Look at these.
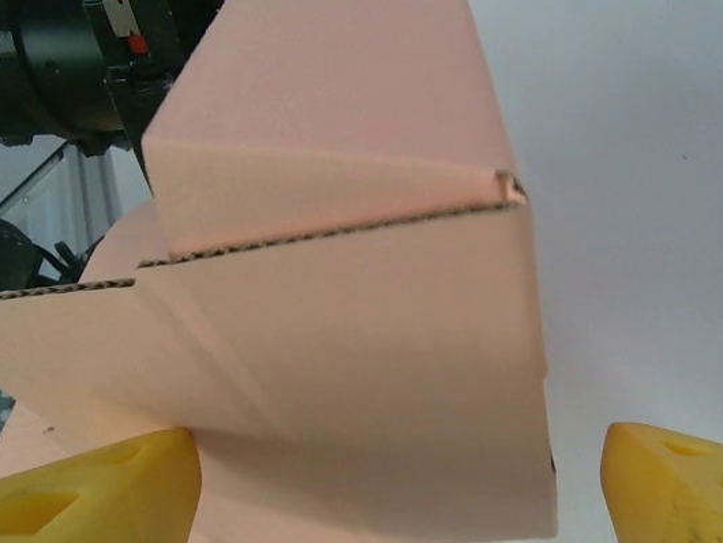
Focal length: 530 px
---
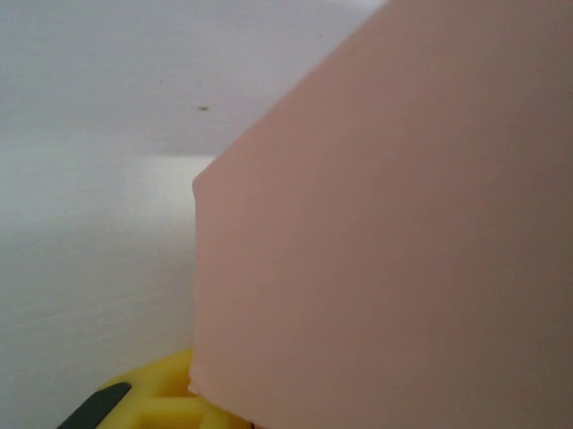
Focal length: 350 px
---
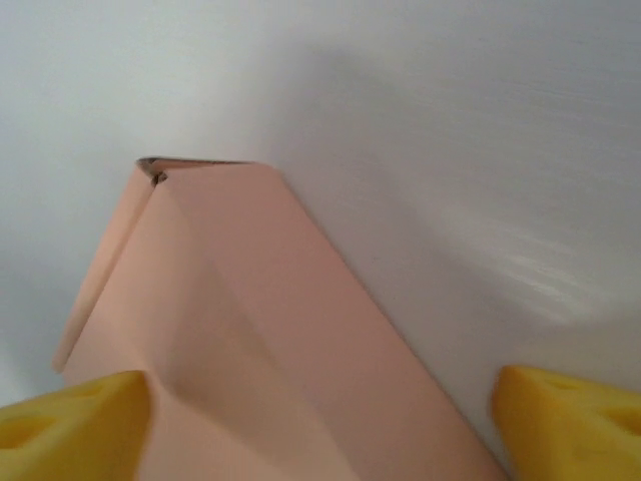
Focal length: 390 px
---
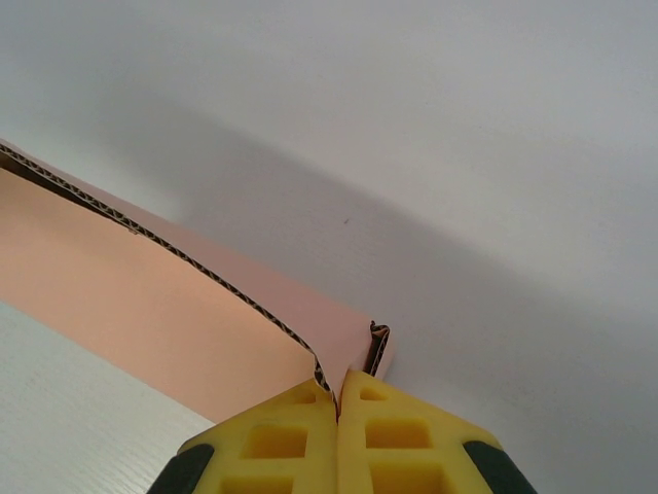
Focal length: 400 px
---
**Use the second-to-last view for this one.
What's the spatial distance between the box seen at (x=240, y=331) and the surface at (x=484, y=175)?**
Approx. 61 millimeters.

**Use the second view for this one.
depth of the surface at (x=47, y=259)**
Approx. 81 millimeters.

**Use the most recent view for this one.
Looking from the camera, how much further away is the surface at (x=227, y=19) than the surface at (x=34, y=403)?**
Approx. 99 millimeters.

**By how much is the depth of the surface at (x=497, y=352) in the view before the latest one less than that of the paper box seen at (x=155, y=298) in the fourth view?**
125 millimeters.

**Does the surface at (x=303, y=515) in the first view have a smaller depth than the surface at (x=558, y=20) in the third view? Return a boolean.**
False

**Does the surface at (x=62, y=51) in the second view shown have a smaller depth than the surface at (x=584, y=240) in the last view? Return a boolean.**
True

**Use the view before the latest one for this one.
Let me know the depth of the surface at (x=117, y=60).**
Approx. 154 millimeters.

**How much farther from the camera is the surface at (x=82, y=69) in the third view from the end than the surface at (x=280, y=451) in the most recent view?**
23 millimeters.

